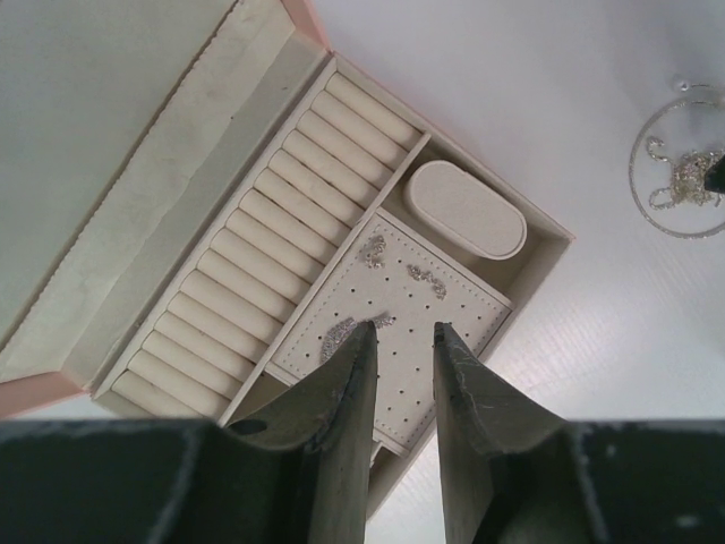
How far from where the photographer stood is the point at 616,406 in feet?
1.190

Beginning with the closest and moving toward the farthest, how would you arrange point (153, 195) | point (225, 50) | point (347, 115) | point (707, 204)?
1. point (225, 50)
2. point (153, 195)
3. point (347, 115)
4. point (707, 204)

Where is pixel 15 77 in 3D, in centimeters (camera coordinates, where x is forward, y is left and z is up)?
(14.9, 9.9, 5.6)

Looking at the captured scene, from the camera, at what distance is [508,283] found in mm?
283

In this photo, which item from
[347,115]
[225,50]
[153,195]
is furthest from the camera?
[347,115]

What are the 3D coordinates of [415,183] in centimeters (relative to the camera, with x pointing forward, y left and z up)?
(26.1, -2.9, 4.8)

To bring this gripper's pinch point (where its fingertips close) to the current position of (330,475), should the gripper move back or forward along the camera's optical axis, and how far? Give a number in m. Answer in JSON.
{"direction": "back", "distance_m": 0.087}

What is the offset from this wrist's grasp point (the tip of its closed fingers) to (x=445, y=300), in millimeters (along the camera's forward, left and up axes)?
(128, -35, 2)

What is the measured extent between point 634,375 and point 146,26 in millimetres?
380

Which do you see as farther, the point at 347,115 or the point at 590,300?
the point at 590,300

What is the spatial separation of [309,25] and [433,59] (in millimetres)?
120

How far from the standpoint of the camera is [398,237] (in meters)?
0.274

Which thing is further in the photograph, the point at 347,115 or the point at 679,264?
the point at 679,264

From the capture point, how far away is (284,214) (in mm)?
280

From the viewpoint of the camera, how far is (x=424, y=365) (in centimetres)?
28.1

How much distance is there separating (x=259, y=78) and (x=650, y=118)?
0.279 meters

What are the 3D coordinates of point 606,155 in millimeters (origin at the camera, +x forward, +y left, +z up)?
(343, -180, 86)

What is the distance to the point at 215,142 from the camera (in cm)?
25.9

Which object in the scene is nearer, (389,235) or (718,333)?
(389,235)

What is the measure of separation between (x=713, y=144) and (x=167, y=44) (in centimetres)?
37.1

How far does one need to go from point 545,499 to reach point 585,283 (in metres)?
0.349

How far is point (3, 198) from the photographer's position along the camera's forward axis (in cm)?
17.7

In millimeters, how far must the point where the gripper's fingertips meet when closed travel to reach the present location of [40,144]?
139

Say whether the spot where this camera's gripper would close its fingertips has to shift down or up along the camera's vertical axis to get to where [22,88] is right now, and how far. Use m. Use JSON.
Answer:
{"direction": "up", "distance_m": 0.073}

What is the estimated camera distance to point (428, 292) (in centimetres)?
27.7

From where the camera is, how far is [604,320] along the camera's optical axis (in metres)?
0.355

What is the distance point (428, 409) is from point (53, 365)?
200mm
